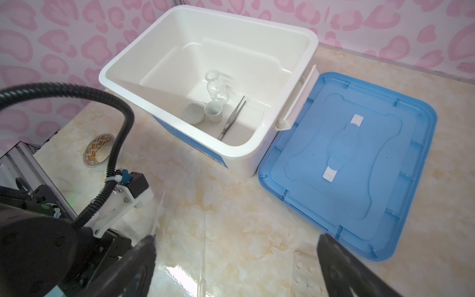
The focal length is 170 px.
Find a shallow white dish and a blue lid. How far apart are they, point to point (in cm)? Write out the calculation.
Shallow white dish: pixel (194, 112), depth: about 42.4 cm
Blue lid: pixel (359, 159), depth: about 33.0 cm
Gap across the image: about 36.7 cm
Depth gap = 42.4 - 33.0 = 9.4 cm
Total distance = sqrt(gap across the image^2 + depth gap^2) = sqrt(36.7^2 + 9.4^2) = 37.9 cm
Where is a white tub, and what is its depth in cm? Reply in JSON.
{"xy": [303, 38], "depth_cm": 26.2}
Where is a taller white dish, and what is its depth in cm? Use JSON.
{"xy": [213, 110], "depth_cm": 41.3}
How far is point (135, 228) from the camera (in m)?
0.35
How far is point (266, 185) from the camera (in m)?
0.34
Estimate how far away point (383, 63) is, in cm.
42.8
